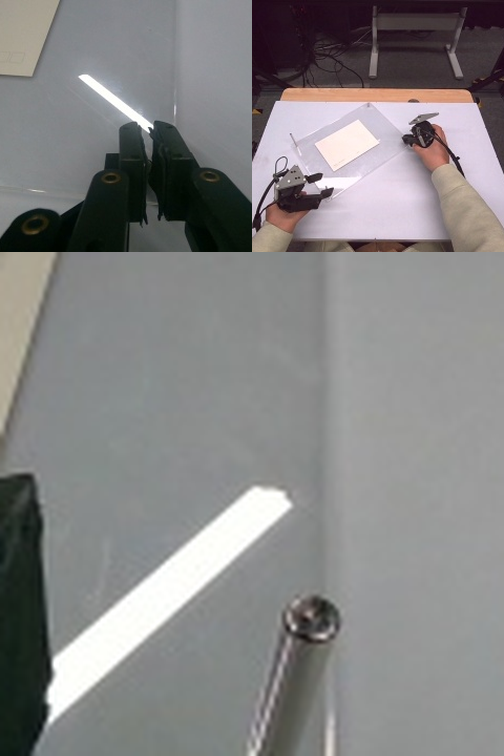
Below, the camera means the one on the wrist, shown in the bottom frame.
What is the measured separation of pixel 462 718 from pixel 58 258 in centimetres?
15.5

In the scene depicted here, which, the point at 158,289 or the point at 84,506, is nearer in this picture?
the point at 84,506

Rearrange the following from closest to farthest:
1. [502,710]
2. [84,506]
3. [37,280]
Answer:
[502,710] → [84,506] → [37,280]

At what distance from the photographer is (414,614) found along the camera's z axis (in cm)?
18.4

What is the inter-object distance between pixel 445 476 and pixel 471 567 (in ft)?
0.083

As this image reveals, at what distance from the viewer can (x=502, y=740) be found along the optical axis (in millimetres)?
168

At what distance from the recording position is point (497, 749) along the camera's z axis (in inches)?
6.55

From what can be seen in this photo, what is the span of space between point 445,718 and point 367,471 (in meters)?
0.062

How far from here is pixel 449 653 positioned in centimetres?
17.9

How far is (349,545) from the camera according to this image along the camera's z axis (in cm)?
19.4

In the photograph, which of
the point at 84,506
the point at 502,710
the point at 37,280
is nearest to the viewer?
the point at 502,710

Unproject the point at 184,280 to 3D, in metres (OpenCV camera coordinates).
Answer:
(-0.017, -0.057, 0.247)

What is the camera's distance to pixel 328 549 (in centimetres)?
19.3

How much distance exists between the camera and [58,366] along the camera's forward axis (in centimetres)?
22.0

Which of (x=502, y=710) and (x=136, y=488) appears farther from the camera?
(x=136, y=488)

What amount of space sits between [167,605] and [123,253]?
11.3cm

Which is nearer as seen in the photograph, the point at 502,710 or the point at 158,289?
the point at 502,710

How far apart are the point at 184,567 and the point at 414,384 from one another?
8.0 centimetres

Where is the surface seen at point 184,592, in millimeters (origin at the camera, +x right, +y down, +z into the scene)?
(-13, 17, 182)

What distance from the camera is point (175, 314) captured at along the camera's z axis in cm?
23.8

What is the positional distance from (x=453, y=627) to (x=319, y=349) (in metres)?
0.083

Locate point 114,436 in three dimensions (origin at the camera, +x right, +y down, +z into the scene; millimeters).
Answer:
(-30, -14, 207)

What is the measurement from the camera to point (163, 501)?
0.196 meters
